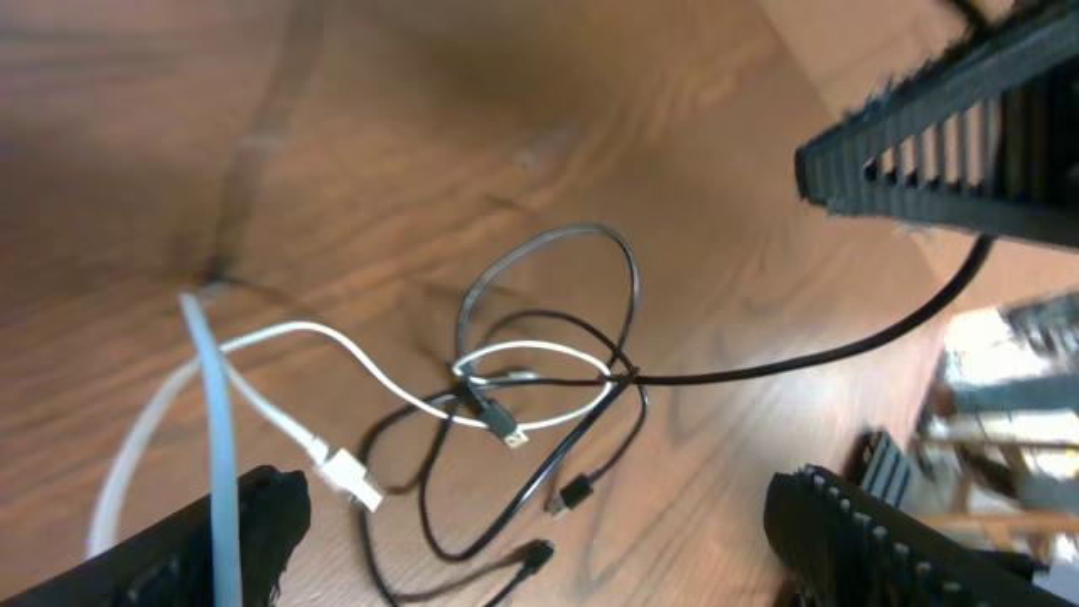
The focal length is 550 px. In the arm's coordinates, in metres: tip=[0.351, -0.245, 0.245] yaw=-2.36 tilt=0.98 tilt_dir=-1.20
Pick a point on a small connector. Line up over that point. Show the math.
Small connector: at (575, 491)
Spot straight below the gripper: (303, 522)
Offset right in the picture ≈ 0.170 m
Offset up in the picture ≈ 0.023 m
Picture right, in the arm's axes = (cos(yaw), sin(yaw)) = (cos(-2.36), sin(-2.36)) = (-0.710, -0.704)
Picture up, in the arm's axes = (-sin(yaw), cos(yaw)) = (0.704, -0.710)
Move = offset right * picture right + offset up * picture up = 0.170 * (-0.710, -0.704) + 0.023 * (0.704, -0.710) = (-0.105, -0.136) m
New position = tip + move = (0.351, -0.245) + (-0.105, -0.136) = (0.246, -0.381) m
Length of the move = sqrt((-0.105)^2 + (-0.136)^2) = 0.172 m
Lined up before the move (within 0.02 m)? 0.172 >= 0.02, so no
